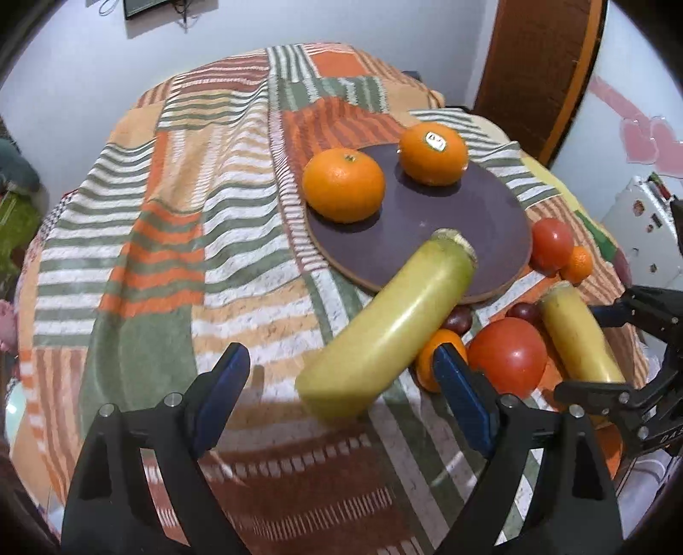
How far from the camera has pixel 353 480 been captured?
4.03 inches

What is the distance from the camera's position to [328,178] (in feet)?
0.567

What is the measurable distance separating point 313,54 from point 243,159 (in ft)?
1.503

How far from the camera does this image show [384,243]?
19.3 centimetres

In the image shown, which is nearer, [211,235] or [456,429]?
[456,429]

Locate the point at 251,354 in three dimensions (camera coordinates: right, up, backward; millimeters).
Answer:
(-53, -46, -142)

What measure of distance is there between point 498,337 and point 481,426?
6.7cm

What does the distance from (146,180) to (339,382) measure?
0.316m

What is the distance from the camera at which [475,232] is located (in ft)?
0.649

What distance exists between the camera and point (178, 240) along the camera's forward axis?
197mm

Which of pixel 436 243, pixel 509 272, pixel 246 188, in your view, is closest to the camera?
pixel 436 243

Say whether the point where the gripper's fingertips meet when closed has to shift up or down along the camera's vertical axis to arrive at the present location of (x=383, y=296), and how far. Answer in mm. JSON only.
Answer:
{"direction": "up", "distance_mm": 24}

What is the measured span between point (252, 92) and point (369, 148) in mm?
288

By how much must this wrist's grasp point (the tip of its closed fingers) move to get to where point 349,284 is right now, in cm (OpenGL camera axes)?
(0.5, 2.9, -3.4)

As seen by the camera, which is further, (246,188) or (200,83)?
(200,83)

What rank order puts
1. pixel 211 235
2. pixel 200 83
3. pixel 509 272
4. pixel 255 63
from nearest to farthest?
pixel 509 272, pixel 211 235, pixel 200 83, pixel 255 63

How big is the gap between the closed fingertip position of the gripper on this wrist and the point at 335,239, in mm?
84

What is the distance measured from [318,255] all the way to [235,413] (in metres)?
0.113

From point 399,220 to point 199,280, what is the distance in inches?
6.45

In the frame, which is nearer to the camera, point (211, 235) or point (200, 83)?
point (211, 235)

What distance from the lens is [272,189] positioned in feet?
0.730

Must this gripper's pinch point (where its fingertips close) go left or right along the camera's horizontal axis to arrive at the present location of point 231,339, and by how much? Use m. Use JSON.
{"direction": "left", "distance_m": 0.067}

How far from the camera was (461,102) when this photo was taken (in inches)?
66.79

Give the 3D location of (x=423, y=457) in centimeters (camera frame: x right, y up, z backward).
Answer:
(4.2, -9.4, -10.6)

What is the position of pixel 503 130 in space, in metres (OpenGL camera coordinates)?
(1.262, 1.135, -1.544)

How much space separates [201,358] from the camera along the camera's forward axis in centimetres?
13.4

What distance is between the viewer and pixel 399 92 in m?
0.407
